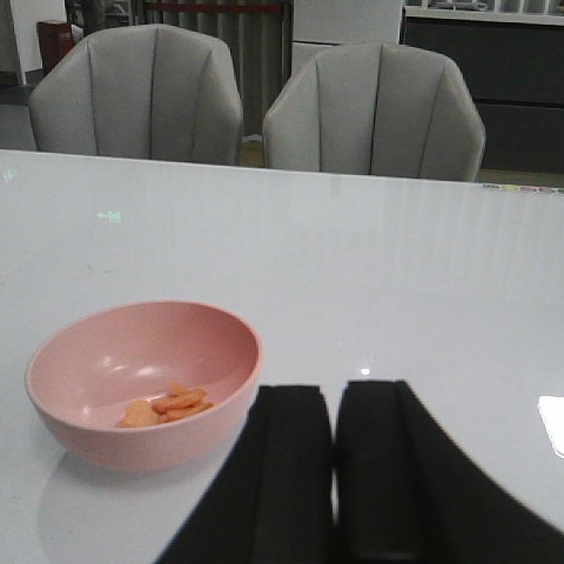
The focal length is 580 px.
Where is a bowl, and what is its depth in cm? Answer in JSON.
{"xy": [141, 383], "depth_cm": 37.8}
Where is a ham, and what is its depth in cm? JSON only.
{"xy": [167, 407], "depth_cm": 35.8}
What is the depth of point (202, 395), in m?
0.370
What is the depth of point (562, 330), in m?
0.511
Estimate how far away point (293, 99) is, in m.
1.258
